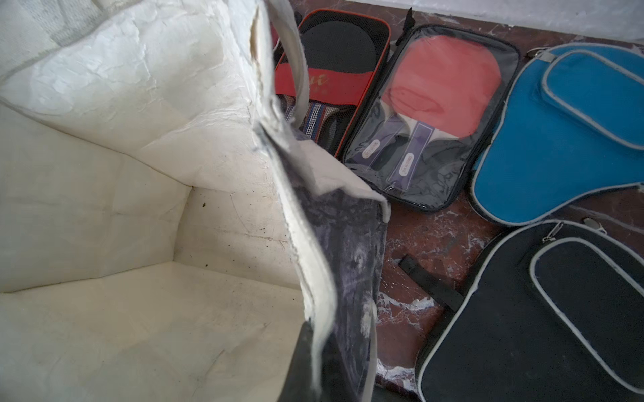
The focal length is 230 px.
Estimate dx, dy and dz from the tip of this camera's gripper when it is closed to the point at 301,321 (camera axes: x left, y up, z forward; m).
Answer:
(0.015, -0.075, 0.160)

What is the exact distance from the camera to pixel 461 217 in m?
0.325

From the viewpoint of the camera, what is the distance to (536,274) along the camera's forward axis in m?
0.257

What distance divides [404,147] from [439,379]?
27.9 cm

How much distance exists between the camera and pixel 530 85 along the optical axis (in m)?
0.313

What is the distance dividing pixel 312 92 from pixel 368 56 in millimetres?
110

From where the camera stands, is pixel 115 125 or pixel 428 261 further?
pixel 428 261

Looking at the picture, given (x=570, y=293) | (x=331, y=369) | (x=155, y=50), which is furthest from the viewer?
(x=570, y=293)

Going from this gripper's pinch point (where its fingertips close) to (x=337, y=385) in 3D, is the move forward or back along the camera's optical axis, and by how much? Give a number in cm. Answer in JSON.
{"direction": "back", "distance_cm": 3.3}

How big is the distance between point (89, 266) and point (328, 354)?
33.3 centimetres

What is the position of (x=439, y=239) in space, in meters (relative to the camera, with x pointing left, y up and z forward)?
(-0.180, -0.049, 0.325)

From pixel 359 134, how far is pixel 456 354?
0.297 meters

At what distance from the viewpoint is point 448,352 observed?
27.0 cm

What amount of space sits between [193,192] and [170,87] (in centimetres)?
24.4

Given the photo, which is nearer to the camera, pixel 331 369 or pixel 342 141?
pixel 331 369

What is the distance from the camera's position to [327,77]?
0.376 m

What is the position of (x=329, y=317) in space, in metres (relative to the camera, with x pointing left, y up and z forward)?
(-0.005, -0.034, 0.071)

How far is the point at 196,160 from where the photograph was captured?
0.955 ft

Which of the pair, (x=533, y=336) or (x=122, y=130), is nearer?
(x=122, y=130)

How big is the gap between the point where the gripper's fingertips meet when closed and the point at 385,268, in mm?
262

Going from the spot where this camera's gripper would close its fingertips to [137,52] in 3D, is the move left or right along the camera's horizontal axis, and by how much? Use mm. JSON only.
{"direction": "left", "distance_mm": 117}

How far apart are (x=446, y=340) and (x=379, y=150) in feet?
0.815

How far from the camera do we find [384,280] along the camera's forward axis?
1.080ft

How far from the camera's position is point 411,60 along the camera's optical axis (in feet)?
1.185

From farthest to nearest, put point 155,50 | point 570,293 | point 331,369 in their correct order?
point 570,293, point 155,50, point 331,369

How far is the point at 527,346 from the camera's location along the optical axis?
251mm

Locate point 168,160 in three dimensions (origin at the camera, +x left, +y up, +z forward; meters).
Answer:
(0.188, 0.050, 0.291)
